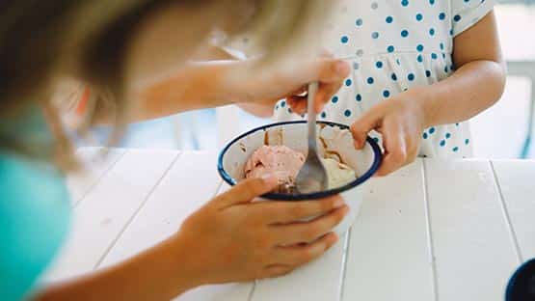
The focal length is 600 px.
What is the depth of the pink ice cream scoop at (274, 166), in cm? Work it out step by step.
Edges: (244, 165), (302, 165)
Physical span ≈ 7.5 cm
Apparent span = 302 - 244 = 58 px
Distance = focal length * physical span / apparent span = 600 * 7.5 / 58 = 77.6 cm
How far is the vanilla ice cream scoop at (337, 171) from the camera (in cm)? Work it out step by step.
Edges: (329, 157), (334, 188)
Physical span ≈ 4.0 cm
Apparent span = sqrt((334 - 329)^2 + (188 - 157)^2) = 31 px
Distance = focal length * physical span / apparent span = 600 * 4.0 / 31 = 77.4 cm
